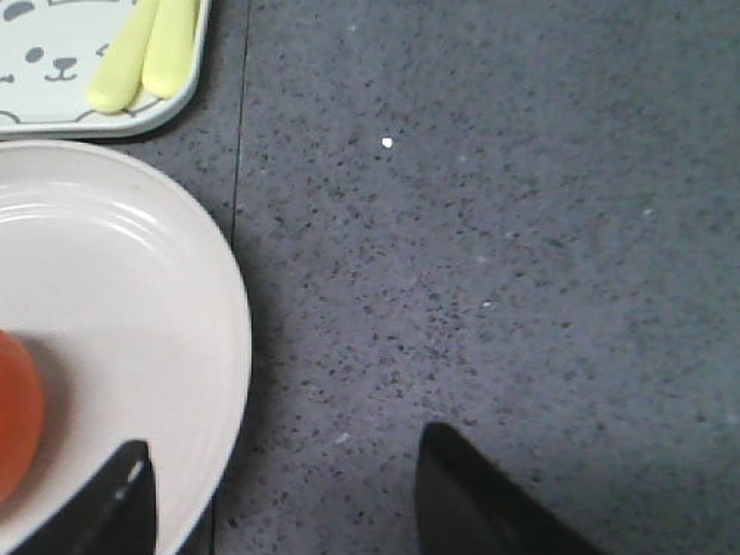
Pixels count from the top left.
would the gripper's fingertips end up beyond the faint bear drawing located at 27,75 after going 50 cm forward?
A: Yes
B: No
A
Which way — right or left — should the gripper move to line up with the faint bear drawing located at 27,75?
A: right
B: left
B
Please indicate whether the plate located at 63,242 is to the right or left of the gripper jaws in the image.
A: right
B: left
B
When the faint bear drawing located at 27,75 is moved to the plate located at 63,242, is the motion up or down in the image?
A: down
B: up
A
